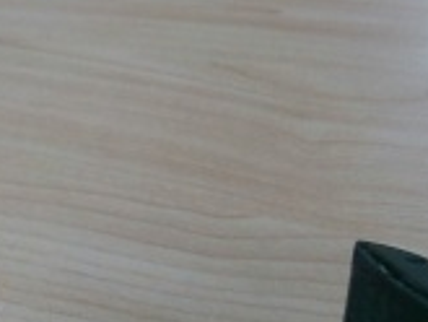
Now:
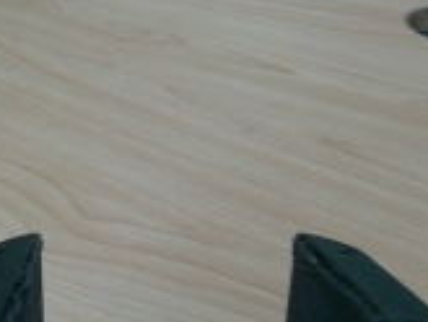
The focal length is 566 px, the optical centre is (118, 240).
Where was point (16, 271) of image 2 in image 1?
on the gripper
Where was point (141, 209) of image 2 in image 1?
out of view
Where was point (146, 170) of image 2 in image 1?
out of view
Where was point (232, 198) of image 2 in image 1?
out of view
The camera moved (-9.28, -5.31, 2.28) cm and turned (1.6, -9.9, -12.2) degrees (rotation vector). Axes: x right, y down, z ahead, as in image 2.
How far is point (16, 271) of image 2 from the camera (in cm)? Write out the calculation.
In image 1: it moves with the camera, so can't triangulate
Depth by eye: about 8.8 cm
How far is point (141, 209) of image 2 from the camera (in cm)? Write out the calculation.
In image 1: out of view, so can't triangulate
Depth by eye: about 25.4 cm
